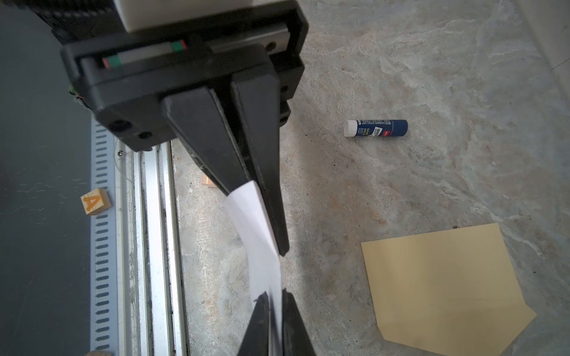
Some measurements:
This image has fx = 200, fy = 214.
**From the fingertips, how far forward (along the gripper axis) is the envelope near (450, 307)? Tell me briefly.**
Approximately 12.7 cm.

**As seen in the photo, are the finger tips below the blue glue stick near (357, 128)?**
Yes.

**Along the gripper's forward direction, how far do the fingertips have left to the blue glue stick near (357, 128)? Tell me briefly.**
About 27.2 cm.

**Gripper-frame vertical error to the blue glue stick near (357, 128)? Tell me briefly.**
Shift 2.8 cm up.

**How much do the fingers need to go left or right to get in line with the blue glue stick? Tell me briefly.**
About 13.9 cm to the right.

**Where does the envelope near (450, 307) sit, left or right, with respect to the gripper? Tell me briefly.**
Easy: right.

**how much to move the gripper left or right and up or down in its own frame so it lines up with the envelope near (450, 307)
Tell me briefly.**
It's 26.2 cm to the right and 18.6 cm down.

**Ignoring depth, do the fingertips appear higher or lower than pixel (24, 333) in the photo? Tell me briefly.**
The fingertips are higher in the photo.

